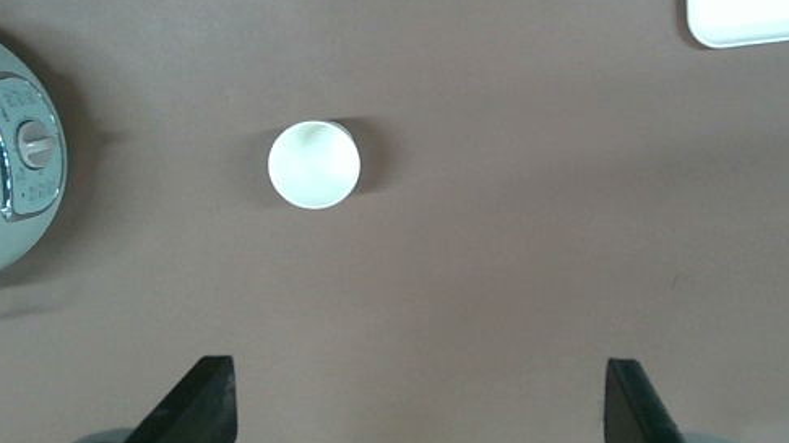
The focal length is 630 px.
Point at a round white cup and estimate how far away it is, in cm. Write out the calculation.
Position in the image: (314, 163)
Edges: (268, 176), (358, 154)
Size in the image = sqrt((358 - 268)^2 + (176 - 154)^2) = 93 px
True size: about 7.9 cm
Depth = focal length * true size / size in the image = 630 * 7.9 / 93 = 53.5 cm
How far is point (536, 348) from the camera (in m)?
0.678
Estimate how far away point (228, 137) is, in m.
0.610
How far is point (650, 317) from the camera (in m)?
0.685
